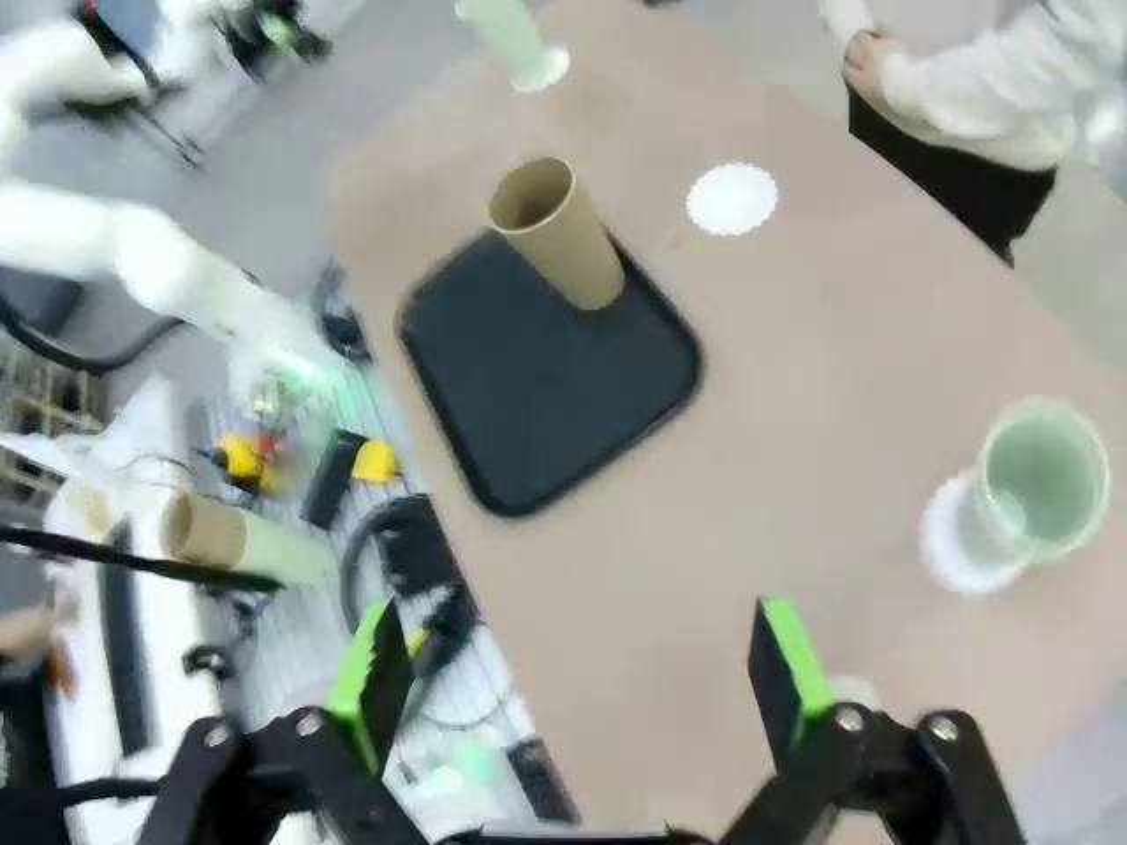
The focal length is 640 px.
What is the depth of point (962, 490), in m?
0.456
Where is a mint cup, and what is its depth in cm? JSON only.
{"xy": [1043, 481], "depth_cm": 36.9}
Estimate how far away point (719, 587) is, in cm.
51.3
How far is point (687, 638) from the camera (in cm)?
50.9
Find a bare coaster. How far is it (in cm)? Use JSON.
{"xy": [731, 196], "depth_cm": 63.0}
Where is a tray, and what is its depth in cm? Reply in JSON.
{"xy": [548, 368], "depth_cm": 64.6}
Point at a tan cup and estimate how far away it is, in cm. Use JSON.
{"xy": [555, 227], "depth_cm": 51.0}
